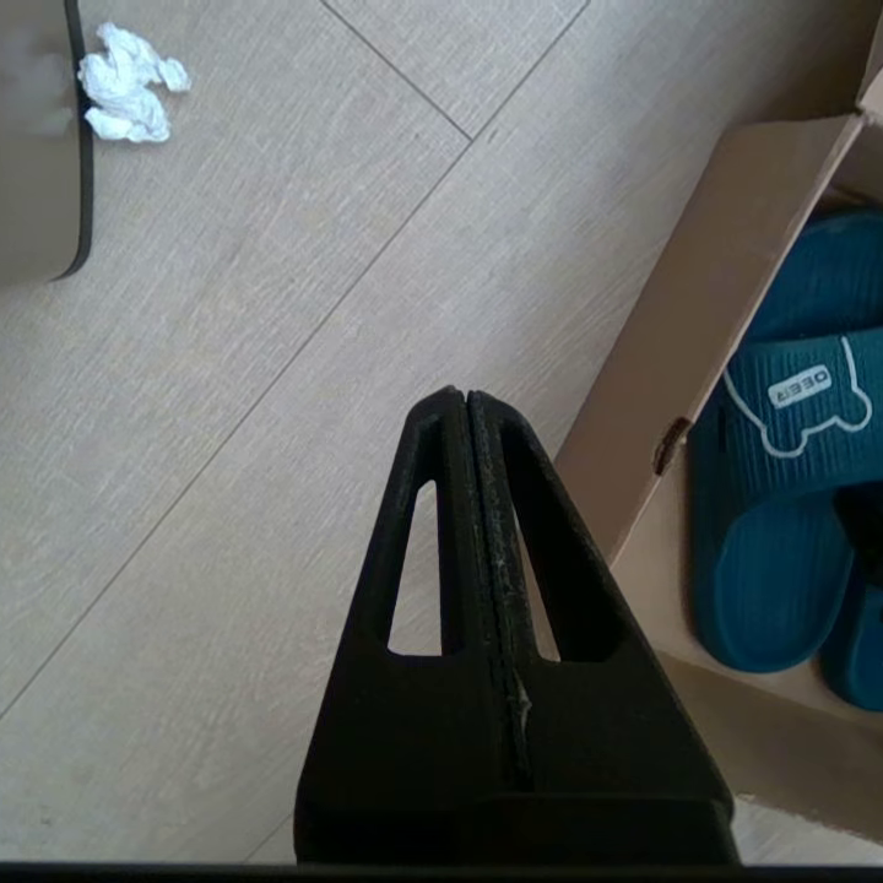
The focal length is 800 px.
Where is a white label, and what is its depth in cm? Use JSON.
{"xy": [806, 384], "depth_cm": 42.3}
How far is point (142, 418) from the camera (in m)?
0.485
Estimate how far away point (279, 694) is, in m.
0.545
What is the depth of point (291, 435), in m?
0.492
